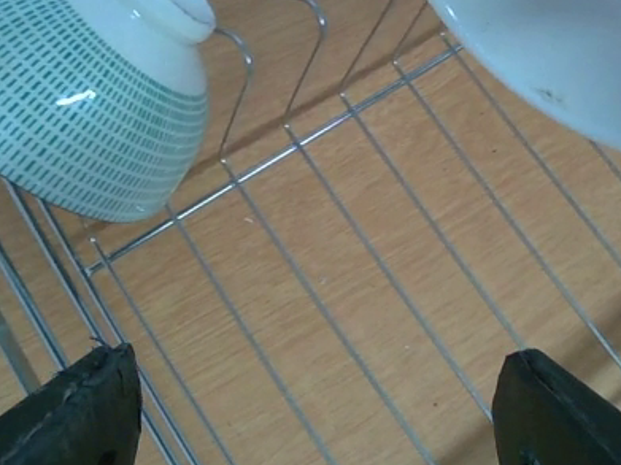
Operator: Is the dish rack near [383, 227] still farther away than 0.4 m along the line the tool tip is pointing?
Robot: no
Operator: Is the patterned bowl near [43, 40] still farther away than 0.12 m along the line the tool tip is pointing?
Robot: no
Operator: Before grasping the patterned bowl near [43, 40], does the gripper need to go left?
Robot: yes
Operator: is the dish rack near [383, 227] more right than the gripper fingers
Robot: yes
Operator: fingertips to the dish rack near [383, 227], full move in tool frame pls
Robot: right: 0.029 m / down: 0.080 m / forward: 0.176 m
